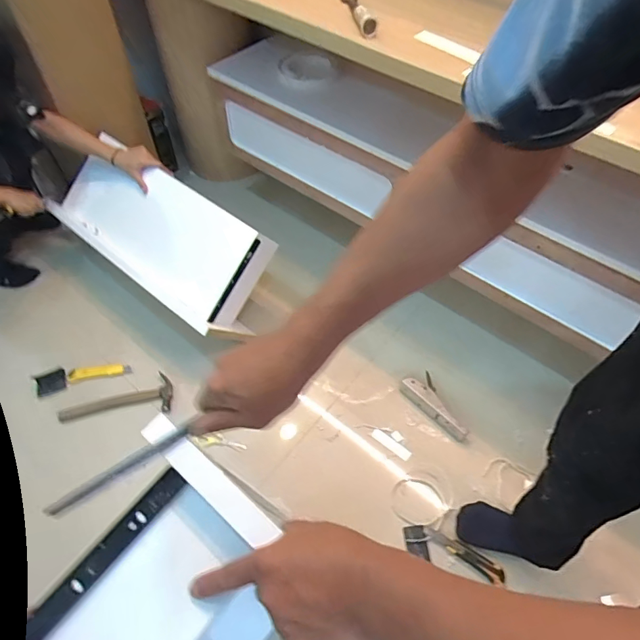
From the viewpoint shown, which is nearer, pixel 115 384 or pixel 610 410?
pixel 610 410

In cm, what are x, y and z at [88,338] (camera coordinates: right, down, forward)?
(-64.0, 5.2, 123.3)

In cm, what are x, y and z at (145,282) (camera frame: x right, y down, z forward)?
(-47.2, -10.0, 120.8)

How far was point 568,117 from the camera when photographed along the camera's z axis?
0.257 m

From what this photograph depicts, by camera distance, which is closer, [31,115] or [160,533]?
[160,533]

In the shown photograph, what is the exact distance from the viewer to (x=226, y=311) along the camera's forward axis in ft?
3.779

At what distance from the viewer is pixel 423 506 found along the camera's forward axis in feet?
3.409

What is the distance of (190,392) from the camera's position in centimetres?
118.5

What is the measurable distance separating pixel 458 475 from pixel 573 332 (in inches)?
17.04

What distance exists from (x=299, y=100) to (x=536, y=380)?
3.157 ft

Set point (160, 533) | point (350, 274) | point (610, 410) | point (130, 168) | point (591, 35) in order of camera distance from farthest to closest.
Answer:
1. point (130, 168)
2. point (610, 410)
3. point (160, 533)
4. point (350, 274)
5. point (591, 35)

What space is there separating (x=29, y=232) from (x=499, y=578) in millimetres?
1571

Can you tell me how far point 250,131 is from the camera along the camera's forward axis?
131.6 cm

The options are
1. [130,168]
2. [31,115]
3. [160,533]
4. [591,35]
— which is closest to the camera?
[591,35]

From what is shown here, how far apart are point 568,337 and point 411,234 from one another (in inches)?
34.93

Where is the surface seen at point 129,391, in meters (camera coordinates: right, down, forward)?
(-0.505, 0.189, 1.180)

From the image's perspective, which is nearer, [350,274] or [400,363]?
[350,274]

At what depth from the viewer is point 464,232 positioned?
334 millimetres

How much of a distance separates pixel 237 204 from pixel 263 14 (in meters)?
0.689

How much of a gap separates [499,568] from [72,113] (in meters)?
1.859

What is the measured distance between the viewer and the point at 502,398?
3.849ft

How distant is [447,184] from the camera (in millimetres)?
316

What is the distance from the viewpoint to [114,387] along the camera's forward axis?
1.183 meters
